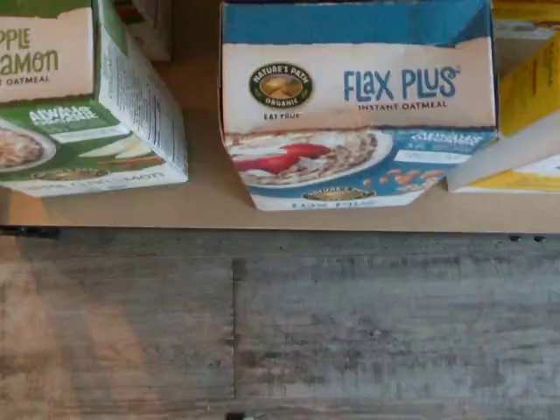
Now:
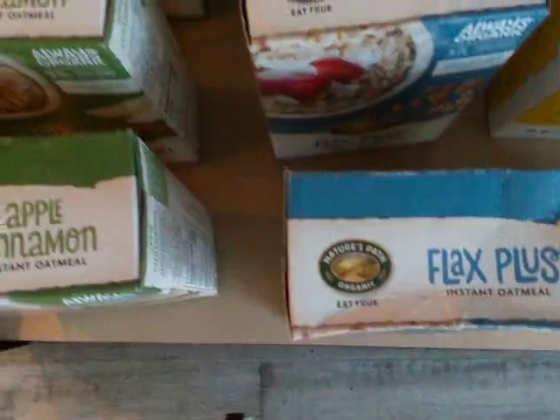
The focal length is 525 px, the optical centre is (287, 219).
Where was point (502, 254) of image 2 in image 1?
[407, 74]
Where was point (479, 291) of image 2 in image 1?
[386, 106]
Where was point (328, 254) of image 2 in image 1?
[257, 74]
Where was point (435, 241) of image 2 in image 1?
[350, 64]
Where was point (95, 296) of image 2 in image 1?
[57, 109]
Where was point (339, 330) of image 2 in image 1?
[265, 136]
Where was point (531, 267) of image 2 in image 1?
[432, 84]
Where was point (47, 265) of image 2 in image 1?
[16, 82]
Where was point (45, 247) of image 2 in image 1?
[14, 67]
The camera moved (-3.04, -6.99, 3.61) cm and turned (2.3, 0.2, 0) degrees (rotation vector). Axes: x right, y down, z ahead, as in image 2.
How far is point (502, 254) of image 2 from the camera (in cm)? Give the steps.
Same point in image 1: (407, 74)
Lens distortion: small
Without the rotation = (407, 74) rotated by (-2.3, -0.2, 0) degrees = (404, 97)
Disparity in y = 97 - 254 = -157 px
Pixels from centre = 97 - 219 = -122 px
Depth = (focal length * move down - pixels from centre * move ahead) / disparity = (525 * (-6.99) - (-122) * 3.61) / (-157) = (-3669.75 - (-440.42)) / (-157) = -3229.33 / (-157) = 20.6 cm
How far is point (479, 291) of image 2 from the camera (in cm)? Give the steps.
Same point in image 1: (386, 106)
Lens distortion: small
Without the rotation = (386, 106) rotated by (-2.3, -0.2, 0) degrees = (383, 128)
Disparity in y = 128 - 291 = -163 px
Pixels from centre = 128 - 219 = -91 px
Depth = (focal length * move down - pixels from centre * move ahead) / disparity = (525 * (-6.99) - (-91) * 3.61) / (-163) = (-3669.75 - (-328.51)) / (-163) = -3341.24 / (-163) = 20.5 cm
